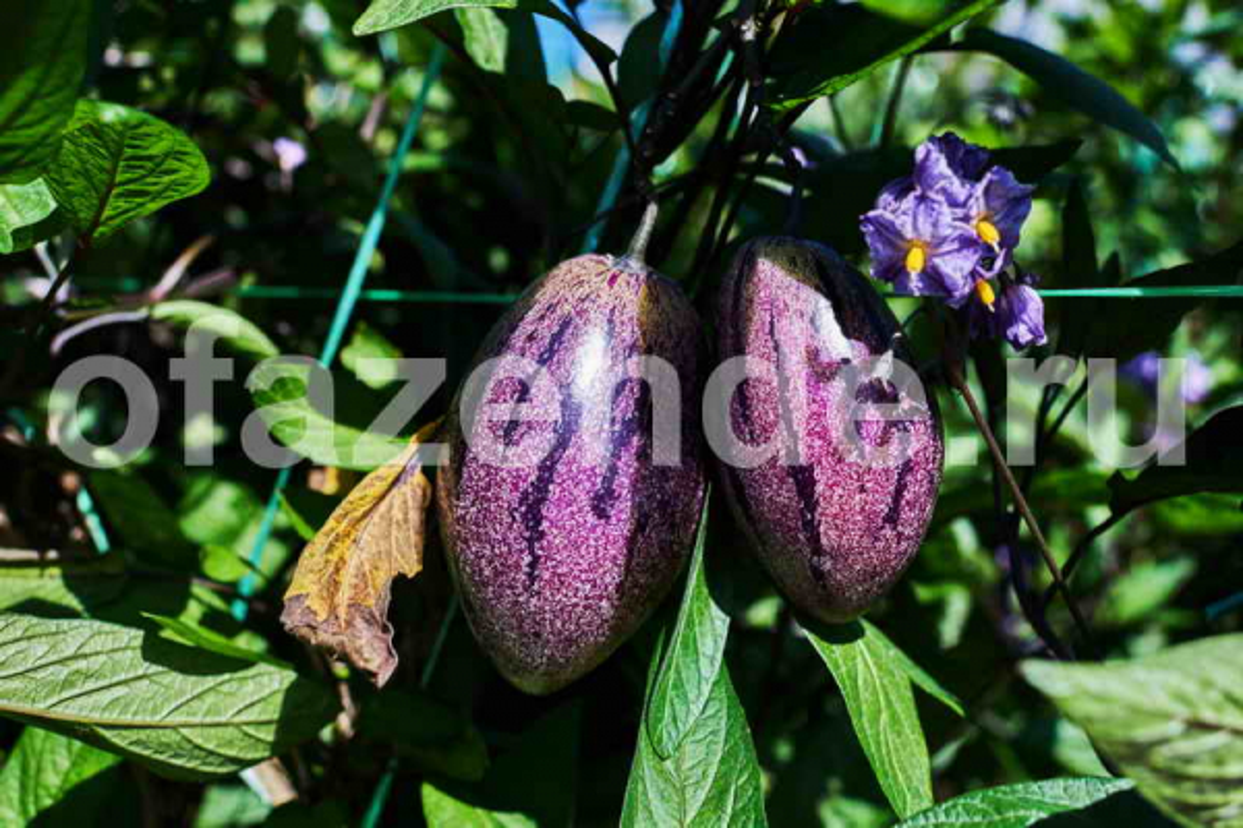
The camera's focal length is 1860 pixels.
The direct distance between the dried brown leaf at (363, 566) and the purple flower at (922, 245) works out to 0.152 metres.
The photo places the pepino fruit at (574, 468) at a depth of 0.415 metres.
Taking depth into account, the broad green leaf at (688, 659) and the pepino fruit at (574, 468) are 0.051 metres apart.
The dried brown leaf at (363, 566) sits 0.443 metres from the camera.
